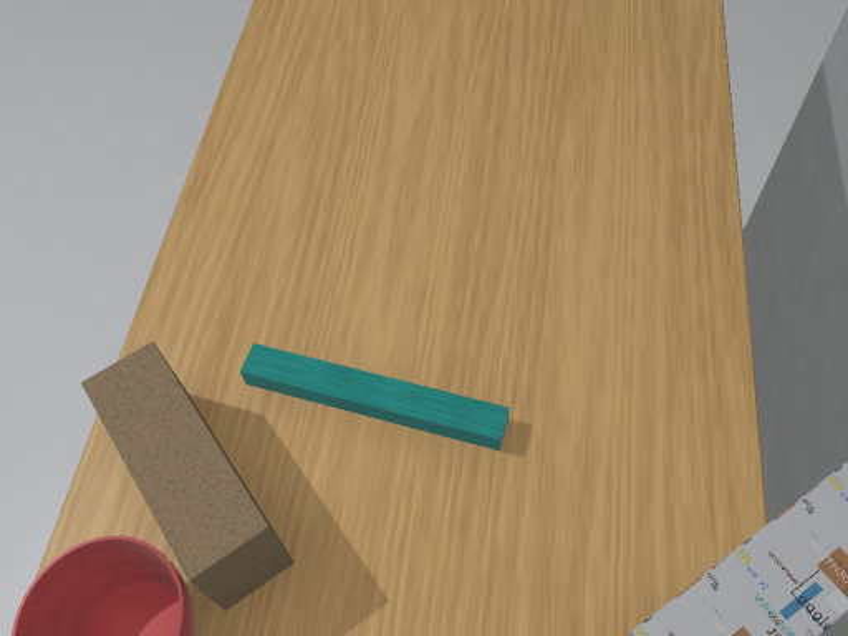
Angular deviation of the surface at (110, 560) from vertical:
10°
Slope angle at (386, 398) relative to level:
0°
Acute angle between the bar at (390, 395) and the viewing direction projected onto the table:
68°
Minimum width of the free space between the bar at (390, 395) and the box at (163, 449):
4.4cm
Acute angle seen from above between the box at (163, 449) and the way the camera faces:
31°
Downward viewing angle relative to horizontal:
58°
